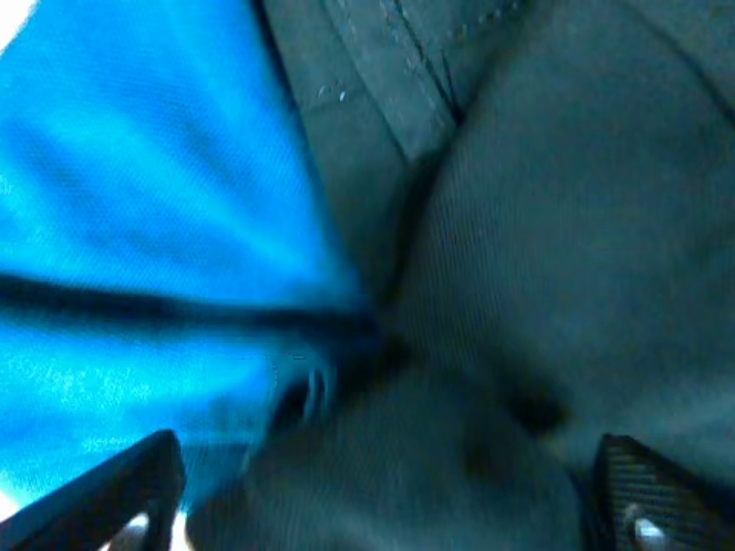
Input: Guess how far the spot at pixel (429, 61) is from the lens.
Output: 95 mm
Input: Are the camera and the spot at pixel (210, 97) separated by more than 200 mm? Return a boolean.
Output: False
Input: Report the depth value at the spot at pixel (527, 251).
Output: 101 mm
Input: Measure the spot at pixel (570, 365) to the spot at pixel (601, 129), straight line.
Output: 50 mm
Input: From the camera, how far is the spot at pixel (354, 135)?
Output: 103 mm
